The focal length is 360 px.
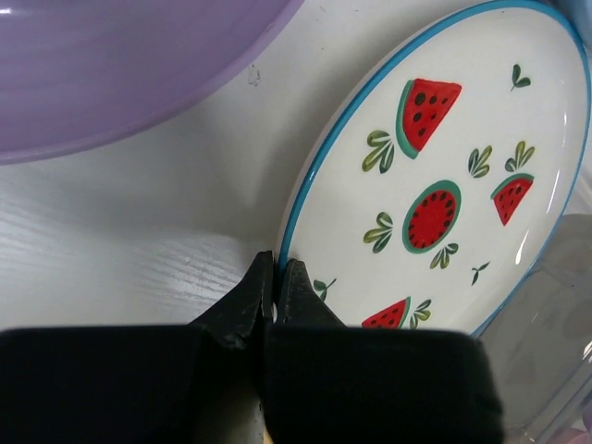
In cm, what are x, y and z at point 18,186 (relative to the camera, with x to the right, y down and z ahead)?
(-8.4, -1.2, 10.8)

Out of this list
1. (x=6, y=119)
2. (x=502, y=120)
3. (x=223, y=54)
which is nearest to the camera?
(x=6, y=119)

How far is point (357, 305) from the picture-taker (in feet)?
0.630

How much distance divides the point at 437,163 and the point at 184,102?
11.7 centimetres

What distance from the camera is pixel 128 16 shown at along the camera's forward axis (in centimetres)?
10.2

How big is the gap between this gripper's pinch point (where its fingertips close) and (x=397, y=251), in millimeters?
71

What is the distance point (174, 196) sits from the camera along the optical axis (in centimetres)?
13.1

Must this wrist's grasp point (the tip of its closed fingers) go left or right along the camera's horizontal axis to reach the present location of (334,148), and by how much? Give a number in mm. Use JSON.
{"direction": "right", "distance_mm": 21}

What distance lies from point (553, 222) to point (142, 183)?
0.838ft

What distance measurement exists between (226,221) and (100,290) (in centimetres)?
5.3

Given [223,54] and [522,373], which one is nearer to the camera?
[223,54]

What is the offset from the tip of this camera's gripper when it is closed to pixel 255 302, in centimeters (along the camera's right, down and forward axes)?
(-0.4, 0.3, -5.5)

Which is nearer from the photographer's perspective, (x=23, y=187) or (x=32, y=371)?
(x=32, y=371)

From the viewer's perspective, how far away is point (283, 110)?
0.136 m

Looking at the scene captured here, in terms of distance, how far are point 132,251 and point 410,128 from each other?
12.1 cm

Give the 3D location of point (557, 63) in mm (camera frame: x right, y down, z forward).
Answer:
(125, -78, 172)

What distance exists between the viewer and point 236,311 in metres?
0.088

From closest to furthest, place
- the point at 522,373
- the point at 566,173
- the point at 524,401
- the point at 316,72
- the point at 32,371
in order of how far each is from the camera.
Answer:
the point at 32,371, the point at 316,72, the point at 566,173, the point at 522,373, the point at 524,401

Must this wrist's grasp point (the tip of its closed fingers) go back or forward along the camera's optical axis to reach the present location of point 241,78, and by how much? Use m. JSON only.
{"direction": "back", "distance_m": 0.026}

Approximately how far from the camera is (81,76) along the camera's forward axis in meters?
0.102

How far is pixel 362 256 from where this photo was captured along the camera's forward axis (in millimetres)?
177

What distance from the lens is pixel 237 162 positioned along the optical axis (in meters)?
0.136

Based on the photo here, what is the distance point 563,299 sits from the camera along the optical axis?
33.9cm

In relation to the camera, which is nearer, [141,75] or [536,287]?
[141,75]

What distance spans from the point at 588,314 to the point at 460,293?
259mm

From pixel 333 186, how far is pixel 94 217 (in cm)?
8.8

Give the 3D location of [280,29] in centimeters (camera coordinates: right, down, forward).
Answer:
(-0.5, -6.6, 12.1)
